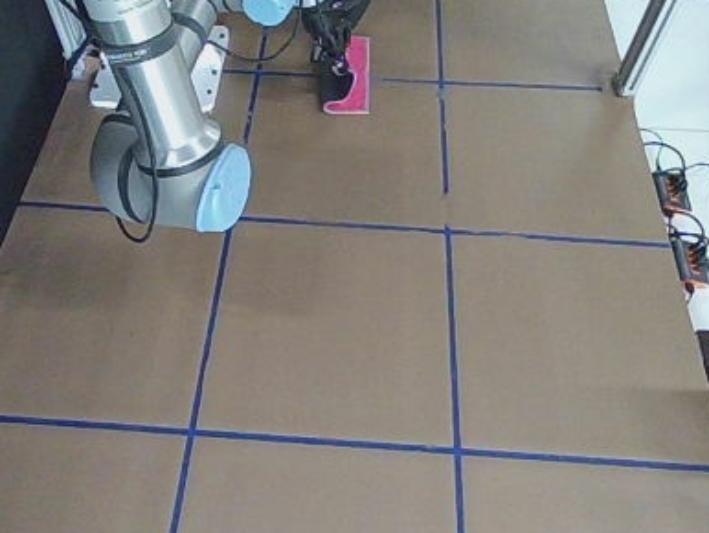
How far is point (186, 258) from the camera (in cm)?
120.3
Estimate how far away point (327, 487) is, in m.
0.978
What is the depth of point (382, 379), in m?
1.072
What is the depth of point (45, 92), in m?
1.554
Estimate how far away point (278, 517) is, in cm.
95.5
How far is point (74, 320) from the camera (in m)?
1.133
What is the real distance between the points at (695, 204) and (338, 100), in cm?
76.8
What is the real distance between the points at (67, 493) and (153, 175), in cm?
48.7
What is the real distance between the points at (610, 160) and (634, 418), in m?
0.535
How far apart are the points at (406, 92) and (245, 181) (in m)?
0.647
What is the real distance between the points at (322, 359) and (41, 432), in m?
0.441
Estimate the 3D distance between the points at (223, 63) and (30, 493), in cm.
92.1
